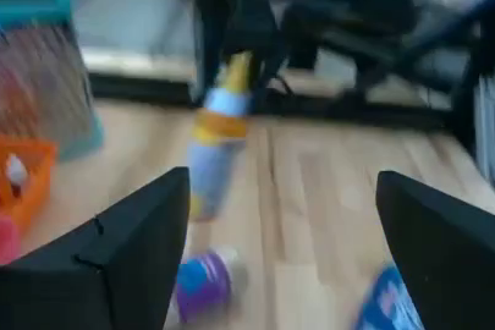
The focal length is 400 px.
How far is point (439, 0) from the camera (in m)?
1.106
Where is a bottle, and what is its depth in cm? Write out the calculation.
Pixel: (212, 279)
Edges: (186, 263), (209, 308)
Span in pixels = √((209 − 186)² + (308 − 263)²) = 51 px
Real span ≈ 4.2 cm
Depth = focal length × real span / span in pixels = 400 × 4.2 / 51 = 32.9 cm
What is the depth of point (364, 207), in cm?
49.0
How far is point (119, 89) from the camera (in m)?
0.640
